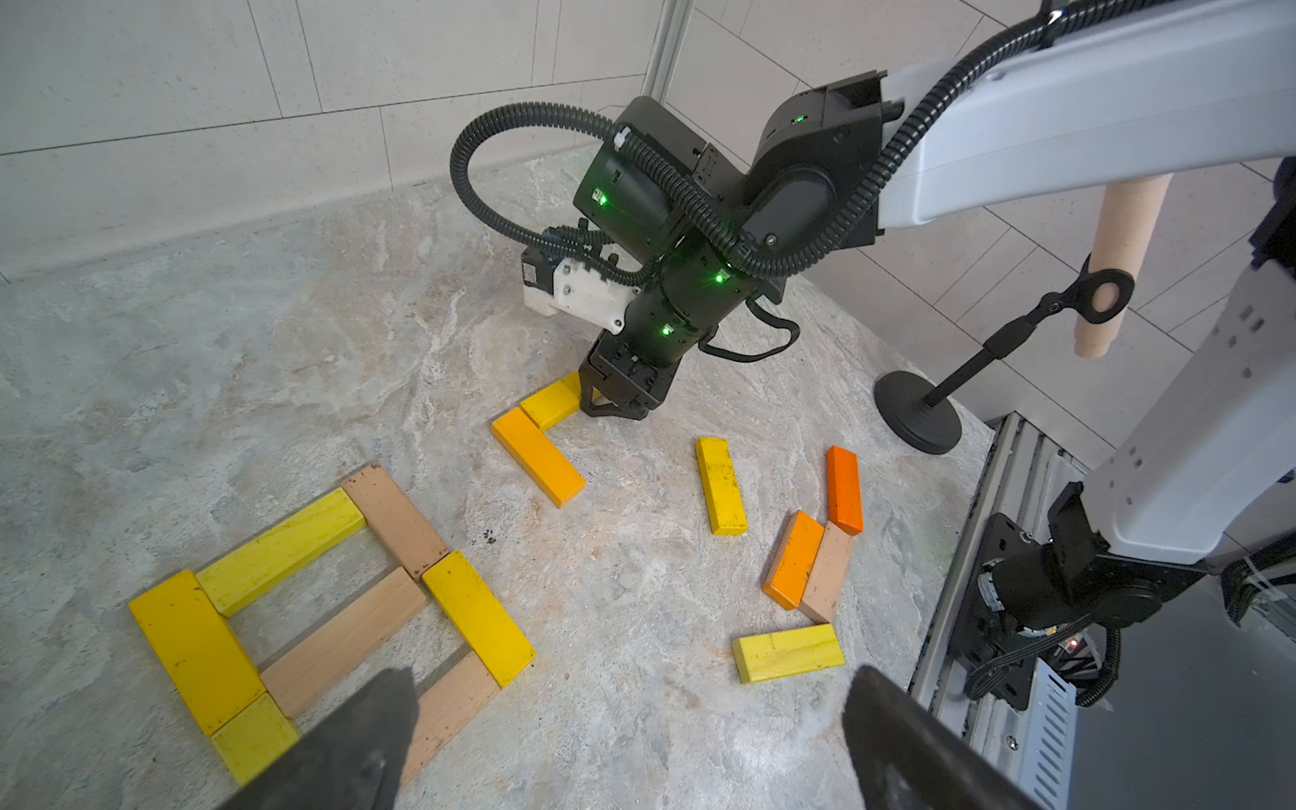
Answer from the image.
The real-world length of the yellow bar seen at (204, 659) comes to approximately 88 mm.
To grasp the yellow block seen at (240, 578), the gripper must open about 32 mm.
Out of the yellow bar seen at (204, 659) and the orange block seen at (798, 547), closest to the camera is the yellow bar.
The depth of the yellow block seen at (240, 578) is 279 mm.
